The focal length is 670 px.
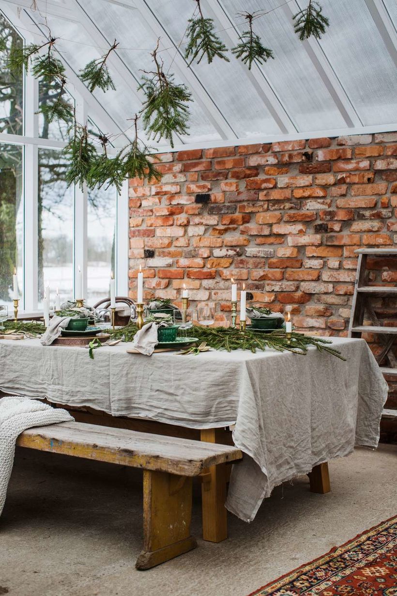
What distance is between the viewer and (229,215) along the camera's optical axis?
5.30 metres

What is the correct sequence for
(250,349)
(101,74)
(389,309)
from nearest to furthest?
(250,349), (101,74), (389,309)

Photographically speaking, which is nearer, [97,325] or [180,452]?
[180,452]

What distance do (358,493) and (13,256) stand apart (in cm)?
323

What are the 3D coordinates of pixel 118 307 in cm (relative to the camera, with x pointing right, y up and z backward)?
(-53, -6, -448)

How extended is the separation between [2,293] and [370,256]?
2.79m

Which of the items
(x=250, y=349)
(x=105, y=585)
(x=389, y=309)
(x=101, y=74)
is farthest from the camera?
(x=389, y=309)

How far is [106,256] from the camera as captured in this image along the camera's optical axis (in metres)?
5.92

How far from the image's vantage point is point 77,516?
3018 mm

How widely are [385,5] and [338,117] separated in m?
0.88

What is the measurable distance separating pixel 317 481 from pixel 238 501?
2.65 feet

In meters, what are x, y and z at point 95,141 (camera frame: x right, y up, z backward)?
(-0.88, 1.34, -5.70)

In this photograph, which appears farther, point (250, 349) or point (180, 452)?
point (250, 349)

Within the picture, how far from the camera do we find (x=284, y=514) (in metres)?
3.08

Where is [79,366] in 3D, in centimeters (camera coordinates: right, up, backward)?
(-55, -32, -311)

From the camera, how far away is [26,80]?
5.25 m

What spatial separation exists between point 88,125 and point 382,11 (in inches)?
107

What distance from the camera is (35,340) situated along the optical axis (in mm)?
3461

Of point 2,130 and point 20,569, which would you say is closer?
point 20,569

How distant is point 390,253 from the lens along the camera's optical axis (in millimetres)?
4367

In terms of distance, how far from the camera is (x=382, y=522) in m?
2.93

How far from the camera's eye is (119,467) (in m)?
3.91

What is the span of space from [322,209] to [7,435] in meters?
2.96
